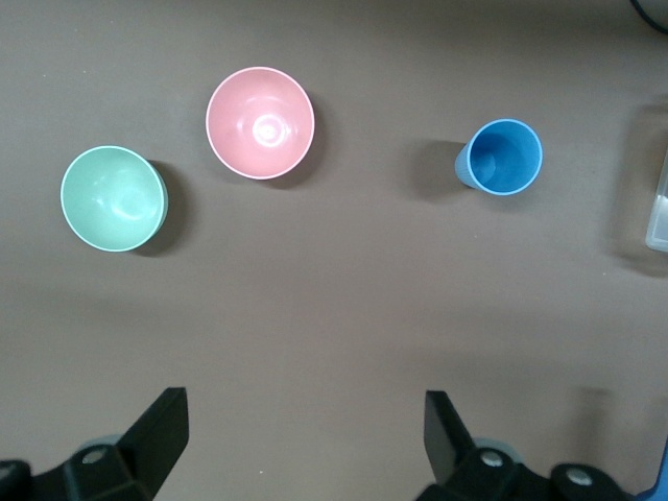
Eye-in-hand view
distance from camera to the pale green bowl @ (x=113, y=199), in millimeters?
=> It's about 545 mm away.
How far away does the pink bowl @ (x=261, y=122) sit from the point where this was shot, in millimeters?
=> The camera is 532 mm from the pink bowl @ (x=261, y=122).
Depth of pixel (x=376, y=471) from the viewer, in millimeters?
=> Pixel (x=376, y=471) sits about 591 mm away.
Report the depth value at the blue cup @ (x=501, y=158). [millimeters]
=> Its depth is about 516 mm.
Looking at this photo, what's the depth of pixel (x=281, y=347), in millimeters?
=> The camera is 573 mm from pixel (x=281, y=347).
Please report the distance between the lens and pixel (x=561, y=269). [millimeters]
=> Estimated at 547 mm.
What's the depth of pixel (x=496, y=26) in this frame, in millimeters?
=> I'd estimate 515 mm.
camera to pixel (x=487, y=146) distance pls
[millimeters]
=> The camera is 520 mm from pixel (x=487, y=146).
